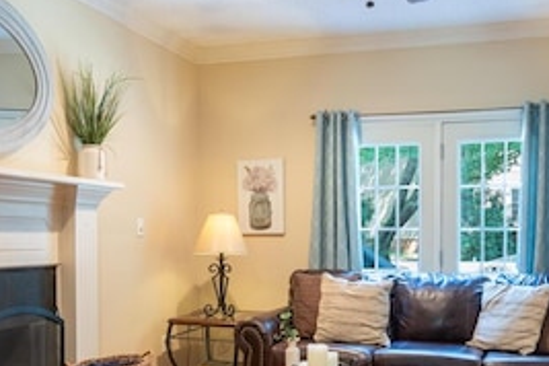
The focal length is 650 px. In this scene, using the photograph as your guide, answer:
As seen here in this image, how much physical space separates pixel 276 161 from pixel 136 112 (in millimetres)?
1220

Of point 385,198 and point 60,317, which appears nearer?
point 60,317

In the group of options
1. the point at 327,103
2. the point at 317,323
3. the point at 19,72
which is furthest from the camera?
the point at 327,103

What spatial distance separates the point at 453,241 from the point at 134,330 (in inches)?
97.3

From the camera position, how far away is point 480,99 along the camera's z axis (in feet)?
16.0

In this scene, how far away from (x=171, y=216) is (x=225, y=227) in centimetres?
64

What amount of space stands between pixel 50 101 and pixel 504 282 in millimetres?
3111

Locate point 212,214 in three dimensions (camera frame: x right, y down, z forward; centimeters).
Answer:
(-49, 27, 523)

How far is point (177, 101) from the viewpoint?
17.6ft

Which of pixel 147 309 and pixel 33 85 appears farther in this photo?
pixel 147 309

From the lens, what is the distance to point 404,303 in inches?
175

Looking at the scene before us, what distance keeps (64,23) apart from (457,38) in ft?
9.15

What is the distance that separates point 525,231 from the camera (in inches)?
181

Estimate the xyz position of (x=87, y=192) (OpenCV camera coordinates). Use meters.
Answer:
(-1.09, 0.07, 3.88)

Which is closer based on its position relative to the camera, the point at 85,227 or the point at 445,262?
the point at 85,227

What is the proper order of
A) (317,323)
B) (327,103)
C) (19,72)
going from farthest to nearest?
(327,103), (317,323), (19,72)

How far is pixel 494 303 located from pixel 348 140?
1.71 meters

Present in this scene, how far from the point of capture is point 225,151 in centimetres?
558

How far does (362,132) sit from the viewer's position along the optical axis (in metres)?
5.20

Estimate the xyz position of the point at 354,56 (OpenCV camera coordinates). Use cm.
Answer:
(65, -98, 527)

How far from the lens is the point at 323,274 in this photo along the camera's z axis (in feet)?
15.5

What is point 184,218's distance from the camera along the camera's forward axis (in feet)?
17.7

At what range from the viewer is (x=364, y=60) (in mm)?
5241
